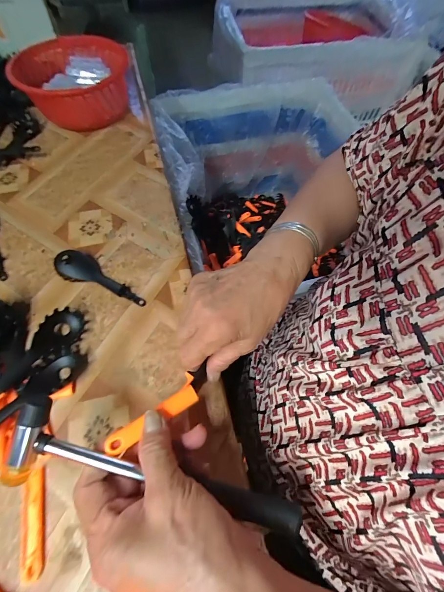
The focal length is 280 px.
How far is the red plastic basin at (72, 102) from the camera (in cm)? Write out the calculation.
Edges: (5, 70), (127, 70)
True size ≈ 21.0 cm
Apparent size = 127 - 5 = 122 px
Depth = focal length · true size / apparent size = 280 · 21.0 / 122 = 48.2 cm
